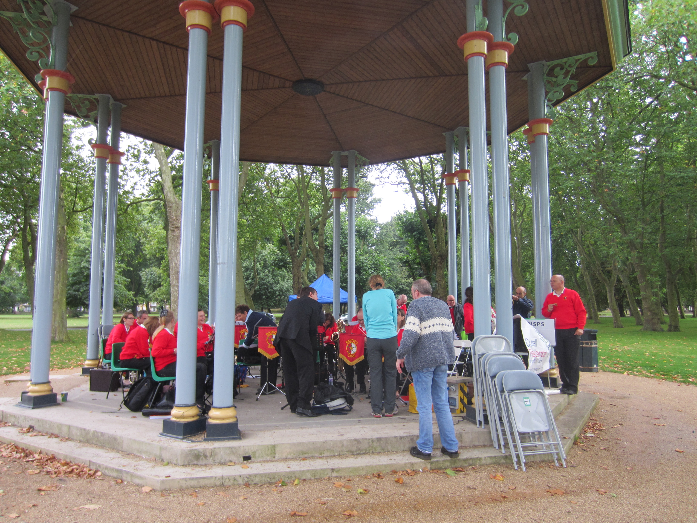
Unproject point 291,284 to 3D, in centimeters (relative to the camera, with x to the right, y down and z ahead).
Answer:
(-448, 179, 3678)

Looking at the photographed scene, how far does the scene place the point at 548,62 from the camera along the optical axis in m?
7.63

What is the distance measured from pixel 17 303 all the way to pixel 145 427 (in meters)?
90.0

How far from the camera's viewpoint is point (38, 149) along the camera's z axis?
18.3 metres

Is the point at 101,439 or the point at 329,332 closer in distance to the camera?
the point at 101,439

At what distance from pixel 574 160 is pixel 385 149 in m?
10.7

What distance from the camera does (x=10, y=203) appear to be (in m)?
19.4

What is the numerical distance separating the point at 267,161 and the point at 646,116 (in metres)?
16.4

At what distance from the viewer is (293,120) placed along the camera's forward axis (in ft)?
34.1

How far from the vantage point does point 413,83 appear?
8.74 m

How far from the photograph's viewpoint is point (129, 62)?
7741mm

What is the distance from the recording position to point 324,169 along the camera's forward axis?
79.2 ft

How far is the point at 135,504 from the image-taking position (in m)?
3.61

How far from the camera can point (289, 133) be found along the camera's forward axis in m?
11.1

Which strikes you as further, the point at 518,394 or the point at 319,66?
the point at 319,66

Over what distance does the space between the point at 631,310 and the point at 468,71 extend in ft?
101

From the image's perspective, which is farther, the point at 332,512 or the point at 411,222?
the point at 411,222

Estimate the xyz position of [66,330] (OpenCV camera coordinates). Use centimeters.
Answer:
(-1142, 279, 1888)

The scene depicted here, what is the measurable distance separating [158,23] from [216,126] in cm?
400

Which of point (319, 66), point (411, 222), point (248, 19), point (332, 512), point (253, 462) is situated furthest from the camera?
point (411, 222)

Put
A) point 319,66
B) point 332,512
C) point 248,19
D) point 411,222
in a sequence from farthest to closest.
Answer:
point 411,222, point 319,66, point 248,19, point 332,512

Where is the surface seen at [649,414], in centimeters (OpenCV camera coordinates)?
(448, 228, 694)

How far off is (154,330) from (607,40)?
7.84 meters
